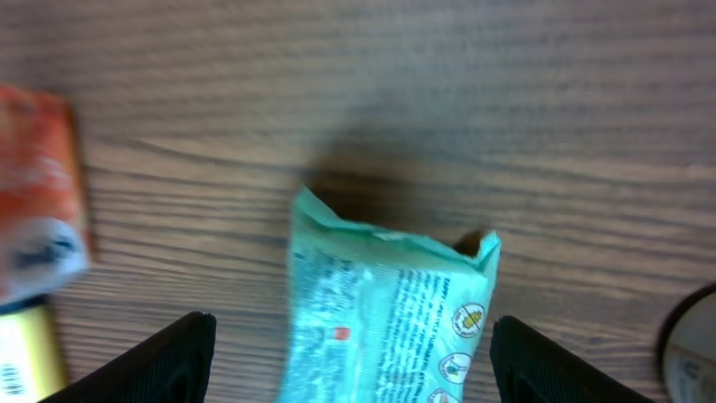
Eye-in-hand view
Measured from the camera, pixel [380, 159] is 15 centimetres away.
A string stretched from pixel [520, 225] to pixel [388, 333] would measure 7 centimetres.
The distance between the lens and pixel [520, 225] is 15 centimetres.
